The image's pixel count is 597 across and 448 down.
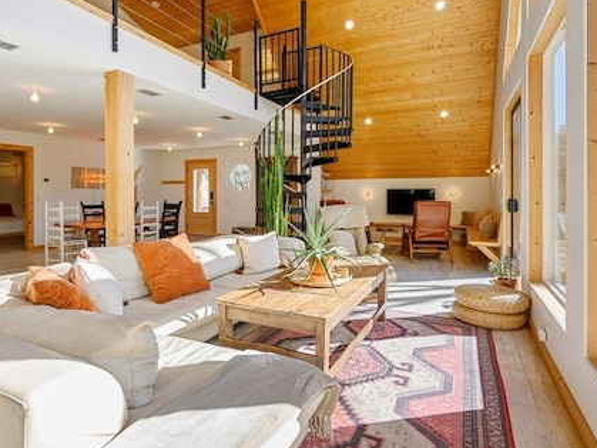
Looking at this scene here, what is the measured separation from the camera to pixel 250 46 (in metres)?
7.62

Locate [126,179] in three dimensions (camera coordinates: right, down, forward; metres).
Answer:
(-1.60, -0.42, 3.47)

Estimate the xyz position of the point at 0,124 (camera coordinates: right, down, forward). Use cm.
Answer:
(-495, -165, 601)

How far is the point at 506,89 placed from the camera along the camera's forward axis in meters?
5.02

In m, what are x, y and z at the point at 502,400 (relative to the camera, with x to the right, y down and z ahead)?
(1.13, 0.98, 2.35)

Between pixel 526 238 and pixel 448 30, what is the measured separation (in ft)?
12.7

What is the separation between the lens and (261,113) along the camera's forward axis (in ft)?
19.2

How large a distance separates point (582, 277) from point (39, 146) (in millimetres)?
8415

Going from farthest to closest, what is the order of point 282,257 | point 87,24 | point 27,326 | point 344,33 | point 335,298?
point 344,33 > point 282,257 > point 87,24 > point 335,298 > point 27,326

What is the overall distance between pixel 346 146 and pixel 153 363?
15.6ft

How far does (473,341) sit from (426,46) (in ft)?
15.7

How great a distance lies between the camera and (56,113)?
5.28 m

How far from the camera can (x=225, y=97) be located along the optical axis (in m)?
4.92

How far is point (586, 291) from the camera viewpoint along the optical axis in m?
1.90

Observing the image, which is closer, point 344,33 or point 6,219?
point 344,33

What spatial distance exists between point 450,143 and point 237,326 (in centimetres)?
637

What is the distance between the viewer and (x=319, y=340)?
2.19 m

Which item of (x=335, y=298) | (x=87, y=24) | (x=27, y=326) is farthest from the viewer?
(x=87, y=24)

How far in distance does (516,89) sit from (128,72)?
389 cm

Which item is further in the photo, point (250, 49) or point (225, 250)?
point (250, 49)

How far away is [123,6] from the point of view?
22.3 ft

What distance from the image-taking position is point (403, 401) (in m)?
2.28

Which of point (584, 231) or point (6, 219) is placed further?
point (6, 219)
